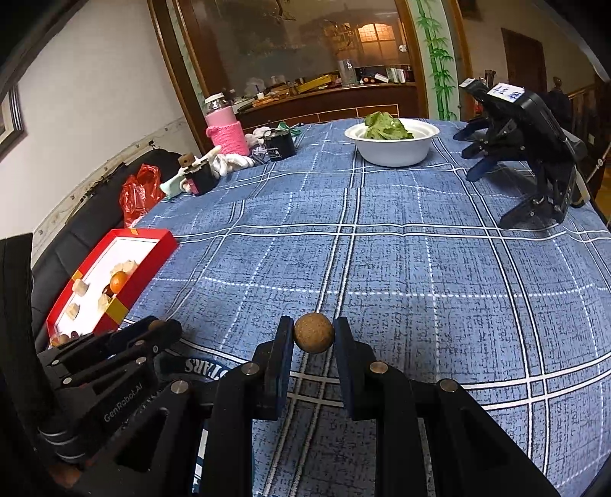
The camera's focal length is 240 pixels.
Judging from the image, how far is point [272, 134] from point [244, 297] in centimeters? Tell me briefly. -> My estimate is 37.8cm.
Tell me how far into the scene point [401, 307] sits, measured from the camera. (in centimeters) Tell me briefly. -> 15.8cm from the camera.
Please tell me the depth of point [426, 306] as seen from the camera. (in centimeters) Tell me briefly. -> 15.3cm from the camera.
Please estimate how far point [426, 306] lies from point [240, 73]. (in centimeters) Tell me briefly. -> roughly 169.7cm
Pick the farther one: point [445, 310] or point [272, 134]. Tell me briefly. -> Point [272, 134] is further away.
